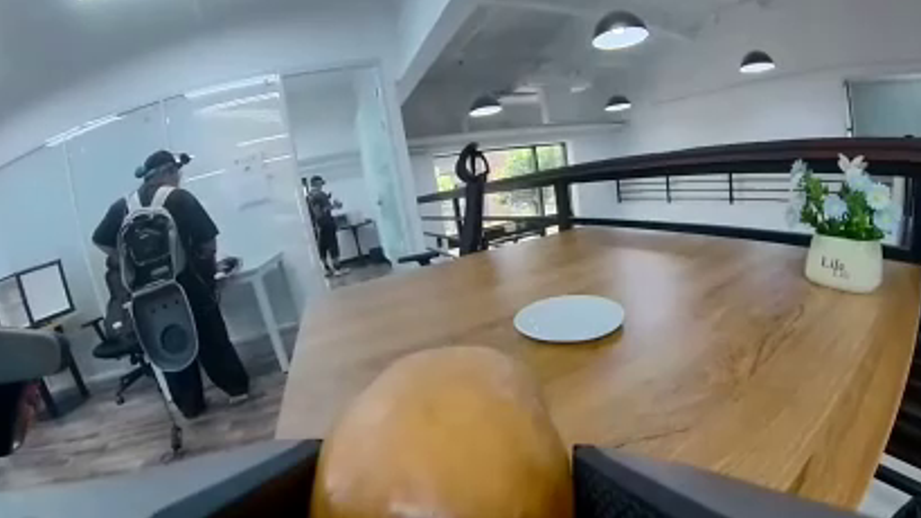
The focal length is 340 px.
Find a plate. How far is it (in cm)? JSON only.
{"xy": [570, 318], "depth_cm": 46.5}
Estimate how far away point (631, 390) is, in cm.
30.1
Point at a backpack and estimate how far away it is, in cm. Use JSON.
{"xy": [161, 284], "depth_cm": 141.3}
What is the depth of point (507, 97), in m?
5.317
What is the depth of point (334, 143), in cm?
400.4
